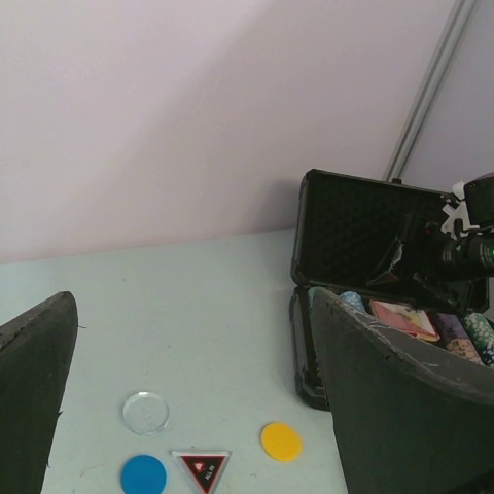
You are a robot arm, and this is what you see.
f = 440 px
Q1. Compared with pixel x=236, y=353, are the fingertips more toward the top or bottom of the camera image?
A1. top

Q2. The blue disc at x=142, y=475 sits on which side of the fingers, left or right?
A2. left

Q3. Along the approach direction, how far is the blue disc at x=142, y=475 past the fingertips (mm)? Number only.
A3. 35

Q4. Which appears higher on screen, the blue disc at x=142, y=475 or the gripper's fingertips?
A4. the gripper's fingertips

